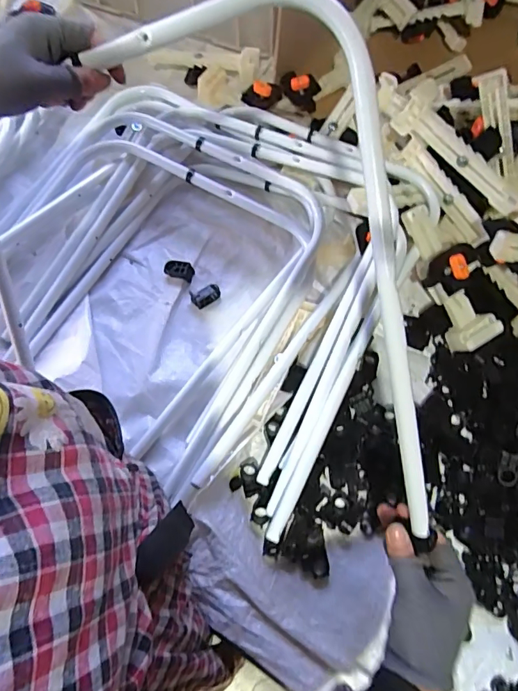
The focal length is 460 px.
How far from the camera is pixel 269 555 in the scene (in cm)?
53.7

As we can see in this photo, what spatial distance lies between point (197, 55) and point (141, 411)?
2.138 feet

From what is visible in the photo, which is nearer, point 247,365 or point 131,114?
point 247,365

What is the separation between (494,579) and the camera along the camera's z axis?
54.4 centimetres

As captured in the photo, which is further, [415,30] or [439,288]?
[415,30]

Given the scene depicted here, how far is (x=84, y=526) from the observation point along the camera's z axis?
21.5 centimetres

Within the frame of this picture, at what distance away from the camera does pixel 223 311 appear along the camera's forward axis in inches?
26.62

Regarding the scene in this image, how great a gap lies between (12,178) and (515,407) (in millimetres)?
850

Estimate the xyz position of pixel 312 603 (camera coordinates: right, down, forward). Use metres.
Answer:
(0.061, 0.296, 0.526)

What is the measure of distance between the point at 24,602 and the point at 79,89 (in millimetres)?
380

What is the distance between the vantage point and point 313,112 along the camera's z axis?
81.6 cm

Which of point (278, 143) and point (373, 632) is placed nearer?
point (373, 632)

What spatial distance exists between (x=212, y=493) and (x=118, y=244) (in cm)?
40.3

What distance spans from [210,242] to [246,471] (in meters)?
0.362

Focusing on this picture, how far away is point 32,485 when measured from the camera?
0.211 m

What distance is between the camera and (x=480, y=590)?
1.752ft

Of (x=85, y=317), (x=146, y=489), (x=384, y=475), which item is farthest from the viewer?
(x=85, y=317)

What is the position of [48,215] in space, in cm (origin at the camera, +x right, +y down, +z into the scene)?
(-33.2, -20.5, 72.6)

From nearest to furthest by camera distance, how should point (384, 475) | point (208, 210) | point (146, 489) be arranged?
point (146, 489) < point (384, 475) < point (208, 210)

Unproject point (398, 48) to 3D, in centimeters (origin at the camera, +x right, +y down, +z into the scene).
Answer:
(28.7, -60.8, 94.1)

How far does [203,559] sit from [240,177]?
0.553 meters

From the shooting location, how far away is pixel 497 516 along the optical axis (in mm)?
541

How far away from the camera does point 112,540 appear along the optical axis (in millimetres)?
237
